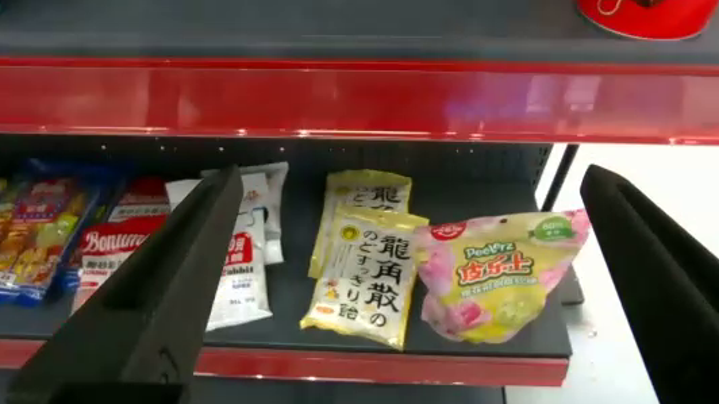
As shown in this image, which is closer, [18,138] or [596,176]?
[596,176]

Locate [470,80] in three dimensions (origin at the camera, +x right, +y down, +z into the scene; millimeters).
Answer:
(55, -59, 214)

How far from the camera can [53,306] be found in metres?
0.616

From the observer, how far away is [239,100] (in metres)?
0.224

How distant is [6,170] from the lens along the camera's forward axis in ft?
2.476

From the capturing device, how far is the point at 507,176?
71.5 cm

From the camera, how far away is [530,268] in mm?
472

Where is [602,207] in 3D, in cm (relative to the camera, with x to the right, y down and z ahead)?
(6.4, 0.1, 11.5)

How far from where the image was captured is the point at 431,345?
555 mm

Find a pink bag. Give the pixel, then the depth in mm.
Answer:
(506,277), 480 mm

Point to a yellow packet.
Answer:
(366, 270)

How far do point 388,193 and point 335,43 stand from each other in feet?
1.551

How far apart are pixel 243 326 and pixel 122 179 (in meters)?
0.345

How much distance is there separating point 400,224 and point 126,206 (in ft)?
1.378

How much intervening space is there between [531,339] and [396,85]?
0.457 metres

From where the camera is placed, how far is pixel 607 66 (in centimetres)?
20.8

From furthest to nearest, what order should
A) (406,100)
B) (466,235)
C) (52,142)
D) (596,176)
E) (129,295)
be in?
(52,142)
(466,235)
(406,100)
(596,176)
(129,295)

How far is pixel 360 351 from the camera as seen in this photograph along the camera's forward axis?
555mm

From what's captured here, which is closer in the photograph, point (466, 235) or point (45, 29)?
point (45, 29)
